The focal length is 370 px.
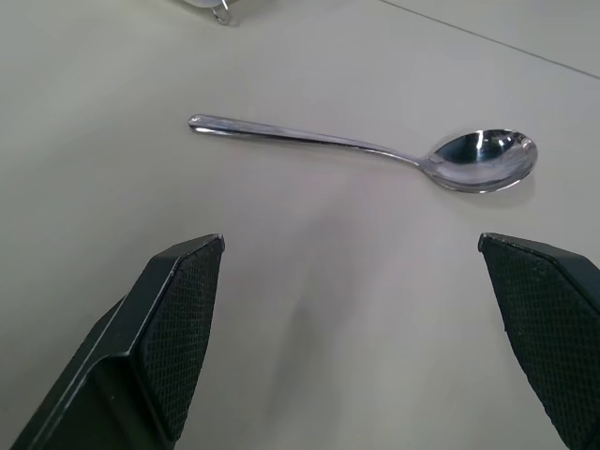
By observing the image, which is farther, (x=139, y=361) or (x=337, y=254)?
(x=337, y=254)

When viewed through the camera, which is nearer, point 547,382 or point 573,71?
point 547,382

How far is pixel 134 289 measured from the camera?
0.067 m

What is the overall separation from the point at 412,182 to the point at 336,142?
44mm

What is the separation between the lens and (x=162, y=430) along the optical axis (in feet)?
0.211

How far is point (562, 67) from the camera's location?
0.868ft

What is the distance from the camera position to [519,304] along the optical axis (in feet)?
0.273

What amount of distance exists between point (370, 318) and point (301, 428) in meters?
0.047

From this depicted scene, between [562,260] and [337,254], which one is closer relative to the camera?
[562,260]

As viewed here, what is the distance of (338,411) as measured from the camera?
0.123 metres

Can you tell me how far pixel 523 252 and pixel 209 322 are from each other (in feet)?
0.244

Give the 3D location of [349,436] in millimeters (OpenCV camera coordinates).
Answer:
(18, 68, 118)

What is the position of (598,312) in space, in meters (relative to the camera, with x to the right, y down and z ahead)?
(0.051, 0.015, 0.061)

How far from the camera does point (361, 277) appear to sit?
152mm

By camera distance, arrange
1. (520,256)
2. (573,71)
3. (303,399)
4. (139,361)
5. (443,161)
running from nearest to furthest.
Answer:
(139,361) → (520,256) → (303,399) → (443,161) → (573,71)

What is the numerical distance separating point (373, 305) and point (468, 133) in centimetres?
12.1

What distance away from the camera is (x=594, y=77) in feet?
0.849

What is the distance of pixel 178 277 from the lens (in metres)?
0.071

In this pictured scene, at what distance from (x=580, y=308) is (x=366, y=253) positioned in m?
0.096

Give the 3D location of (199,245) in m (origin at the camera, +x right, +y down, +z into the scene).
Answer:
(-0.023, 0.005, 0.088)

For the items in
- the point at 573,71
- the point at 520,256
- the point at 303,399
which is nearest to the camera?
the point at 520,256

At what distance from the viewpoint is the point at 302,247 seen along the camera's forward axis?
15.7 centimetres
